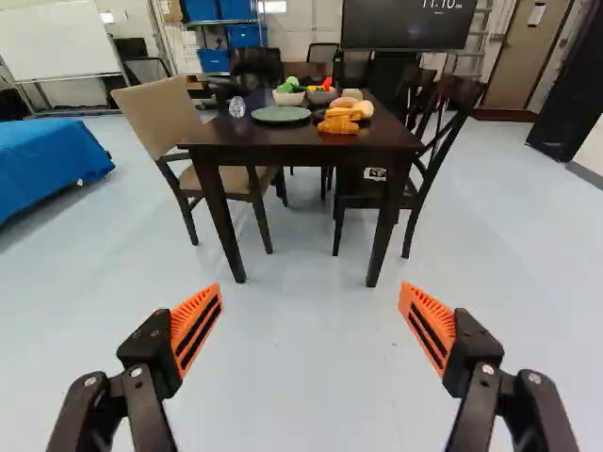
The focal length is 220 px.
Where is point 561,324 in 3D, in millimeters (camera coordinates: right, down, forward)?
(1145, 402, 994)

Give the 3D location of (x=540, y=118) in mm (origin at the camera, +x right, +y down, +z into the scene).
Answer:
(2687, -1392, 2549)

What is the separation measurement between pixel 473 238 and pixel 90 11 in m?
5.584

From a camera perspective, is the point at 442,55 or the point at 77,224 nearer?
the point at 77,224

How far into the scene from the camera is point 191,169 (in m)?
1.146

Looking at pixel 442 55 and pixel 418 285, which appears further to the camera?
pixel 442 55

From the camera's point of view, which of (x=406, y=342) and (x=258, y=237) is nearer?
(x=406, y=342)

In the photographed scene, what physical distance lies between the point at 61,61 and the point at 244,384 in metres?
5.730

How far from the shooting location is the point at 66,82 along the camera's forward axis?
3891mm

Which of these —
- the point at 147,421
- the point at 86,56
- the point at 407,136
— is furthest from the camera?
the point at 86,56

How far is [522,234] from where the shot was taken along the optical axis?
1448 millimetres

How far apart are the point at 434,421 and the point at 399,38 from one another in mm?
4252

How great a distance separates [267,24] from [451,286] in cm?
434.6

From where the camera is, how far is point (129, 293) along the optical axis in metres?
1.120

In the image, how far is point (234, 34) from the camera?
118.45 inches

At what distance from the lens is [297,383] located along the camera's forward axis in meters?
0.821

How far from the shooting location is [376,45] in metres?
3.184

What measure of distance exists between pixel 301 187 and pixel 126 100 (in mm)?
1229

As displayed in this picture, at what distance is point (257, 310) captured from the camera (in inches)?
40.75

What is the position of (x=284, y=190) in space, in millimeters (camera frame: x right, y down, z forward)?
(-201, -342, 1675)

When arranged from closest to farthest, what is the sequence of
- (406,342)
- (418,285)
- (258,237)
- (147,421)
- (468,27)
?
(147,421) < (406,342) < (418,285) < (258,237) < (468,27)

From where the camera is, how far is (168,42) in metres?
3.327

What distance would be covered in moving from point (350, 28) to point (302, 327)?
3892 millimetres
